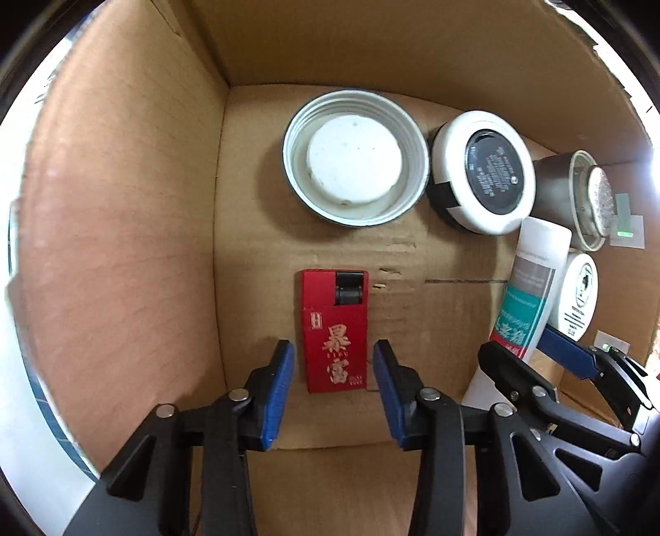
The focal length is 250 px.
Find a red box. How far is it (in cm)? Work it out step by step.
Position in the image: (335, 298)
Opposite edges: (303, 331), (366, 331)
Size in the image = 366 − 303 = 63 px
True size ≈ 3.3 cm
Distance = focal length × true size / size in the image = 250 × 3.3 / 63 = 13.1 cm
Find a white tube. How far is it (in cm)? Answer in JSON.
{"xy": [539, 261], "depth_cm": 10.5}
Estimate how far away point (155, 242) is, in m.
0.070
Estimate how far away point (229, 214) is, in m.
0.121
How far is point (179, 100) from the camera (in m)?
0.065
